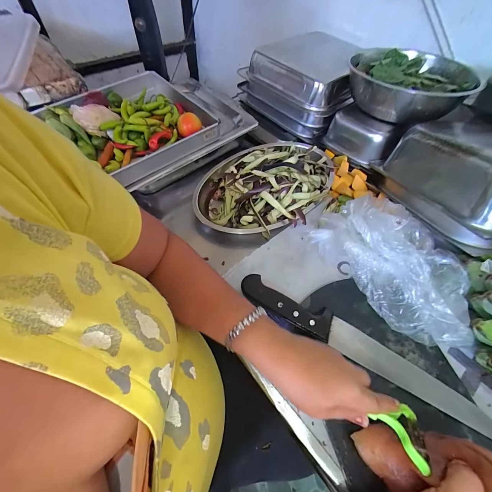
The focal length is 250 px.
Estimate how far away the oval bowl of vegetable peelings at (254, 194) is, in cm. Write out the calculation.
Edges: (197, 227), (328, 158)
Physical size ≈ 29.3 cm
Apparent size = √((328 − 197)² + (227 − 158)²) = 148 px
Depth = focal length × physical size ÷ apparent size = 250 × 29.3 ÷ 148 = 49.5 cm
